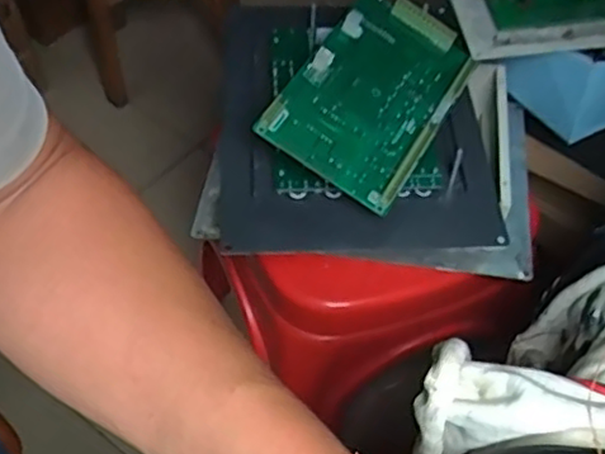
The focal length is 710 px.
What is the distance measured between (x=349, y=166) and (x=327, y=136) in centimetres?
3.0

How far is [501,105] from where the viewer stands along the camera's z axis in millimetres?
661

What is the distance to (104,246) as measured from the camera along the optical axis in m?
0.299

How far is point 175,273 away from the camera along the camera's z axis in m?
0.309

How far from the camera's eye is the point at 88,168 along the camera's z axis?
12.87 inches

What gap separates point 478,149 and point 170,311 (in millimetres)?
390

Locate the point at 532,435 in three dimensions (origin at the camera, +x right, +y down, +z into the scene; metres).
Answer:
(0.108, 0.098, 0.327)

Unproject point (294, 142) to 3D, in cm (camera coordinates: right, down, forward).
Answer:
(-0.6, -6.3, 54.0)

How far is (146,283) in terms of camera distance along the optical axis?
0.296 meters

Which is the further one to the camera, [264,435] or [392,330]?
[392,330]

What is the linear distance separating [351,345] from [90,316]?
38.1 cm

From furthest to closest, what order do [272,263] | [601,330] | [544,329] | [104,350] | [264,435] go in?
1. [272,263]
2. [544,329]
3. [601,330]
4. [104,350]
5. [264,435]

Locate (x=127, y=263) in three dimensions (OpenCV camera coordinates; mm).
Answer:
(-73, 15, 298)

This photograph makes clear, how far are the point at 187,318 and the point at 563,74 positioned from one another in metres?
0.471

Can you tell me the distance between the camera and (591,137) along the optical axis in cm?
71.8

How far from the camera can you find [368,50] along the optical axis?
602mm

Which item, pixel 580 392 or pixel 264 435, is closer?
pixel 264 435

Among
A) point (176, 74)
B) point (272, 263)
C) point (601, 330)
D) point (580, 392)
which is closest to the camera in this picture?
point (580, 392)

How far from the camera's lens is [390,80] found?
1.933 feet

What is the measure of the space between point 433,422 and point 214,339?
0.409ft

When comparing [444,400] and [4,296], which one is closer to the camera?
[4,296]

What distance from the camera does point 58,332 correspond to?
294 mm

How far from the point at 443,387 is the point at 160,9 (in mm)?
1240
